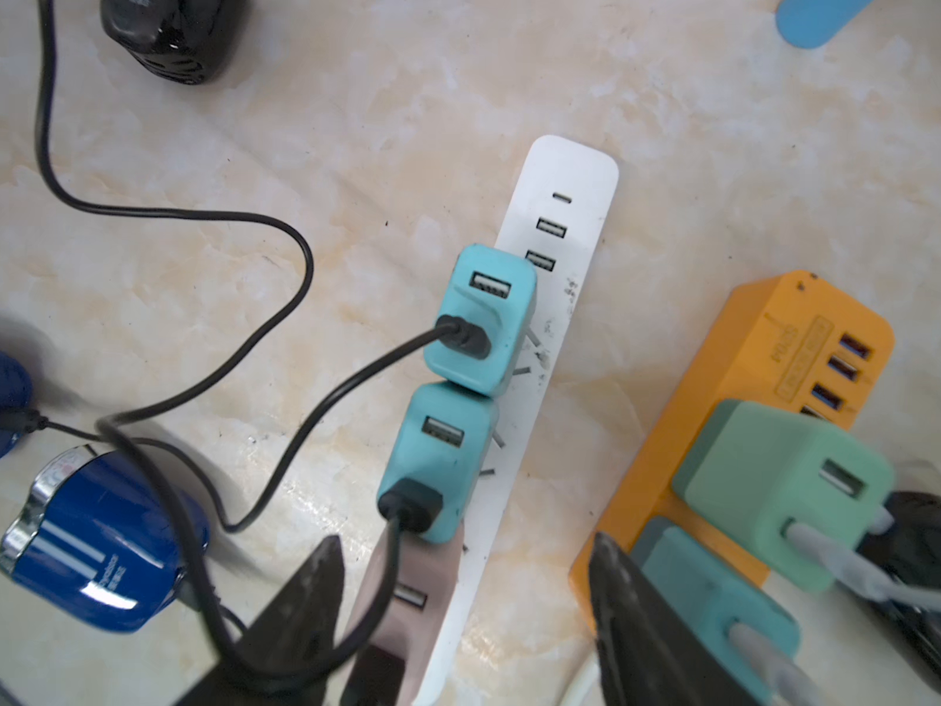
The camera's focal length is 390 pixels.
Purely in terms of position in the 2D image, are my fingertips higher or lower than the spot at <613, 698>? Higher.
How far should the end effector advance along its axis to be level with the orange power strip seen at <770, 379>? 71 millimetres.
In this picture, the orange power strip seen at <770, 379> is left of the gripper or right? Right.
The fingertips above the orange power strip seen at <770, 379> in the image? No.
